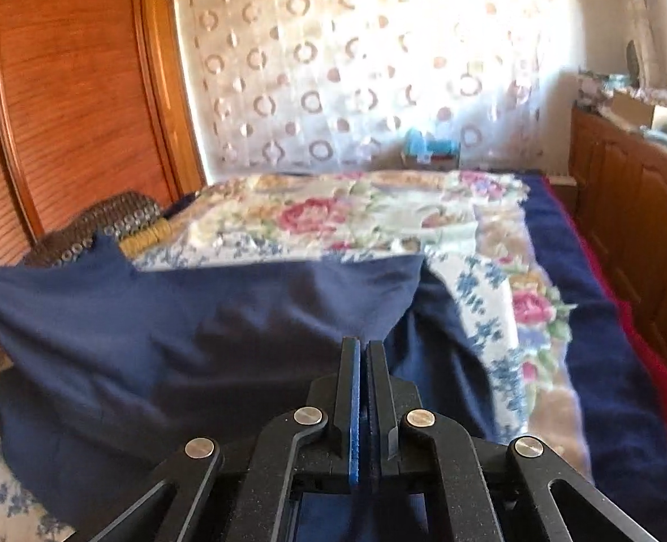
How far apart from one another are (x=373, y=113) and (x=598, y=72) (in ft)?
4.72

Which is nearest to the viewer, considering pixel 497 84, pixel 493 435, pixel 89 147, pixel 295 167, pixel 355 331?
pixel 493 435

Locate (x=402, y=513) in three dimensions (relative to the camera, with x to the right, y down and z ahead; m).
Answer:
(0.035, 0.135, 0.156)

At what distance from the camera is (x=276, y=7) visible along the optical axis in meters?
1.62

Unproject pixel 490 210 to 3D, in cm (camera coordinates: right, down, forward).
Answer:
(50.9, -19.7, 104.4)

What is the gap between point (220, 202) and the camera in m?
1.36

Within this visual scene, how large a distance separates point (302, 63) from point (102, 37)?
1.23 metres

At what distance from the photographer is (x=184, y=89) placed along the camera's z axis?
6.581 ft

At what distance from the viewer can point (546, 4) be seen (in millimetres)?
1227

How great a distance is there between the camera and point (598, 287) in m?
0.64

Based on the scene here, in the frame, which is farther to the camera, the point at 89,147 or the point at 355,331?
the point at 89,147

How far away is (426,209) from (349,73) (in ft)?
3.84

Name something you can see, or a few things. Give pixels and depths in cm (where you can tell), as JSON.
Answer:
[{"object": "soft navy blue fleece garment", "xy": [187, 334]}, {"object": "floral quilted cover", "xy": [369, 215], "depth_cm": 113.7}]

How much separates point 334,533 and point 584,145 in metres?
2.06

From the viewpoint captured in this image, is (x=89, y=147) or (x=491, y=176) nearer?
(x=89, y=147)

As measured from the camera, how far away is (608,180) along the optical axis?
1248 millimetres

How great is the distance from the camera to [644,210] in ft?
3.15

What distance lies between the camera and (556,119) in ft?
5.22
